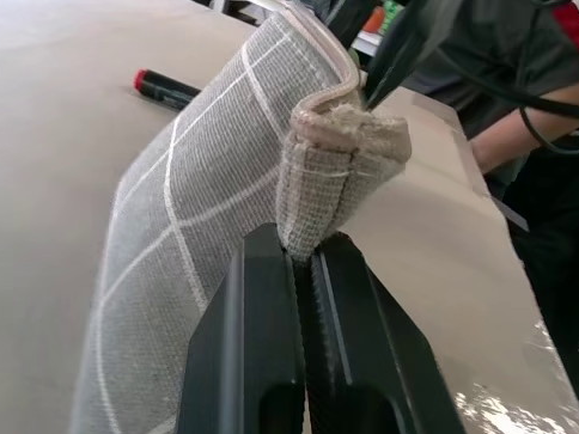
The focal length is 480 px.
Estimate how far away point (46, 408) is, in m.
0.121
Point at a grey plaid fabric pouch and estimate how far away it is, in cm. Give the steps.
Location: (186, 200)
Endpoints: (70, 428), (349, 57)
Apparent size = √((349 − 70)² + (428 − 57)²) = 464 px
Real size ≈ 11.5 cm
Depth = focal length × real size / apparent size = 480 × 11.5 / 464 = 11.9 cm
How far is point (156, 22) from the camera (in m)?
0.508
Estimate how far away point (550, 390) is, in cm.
20.6
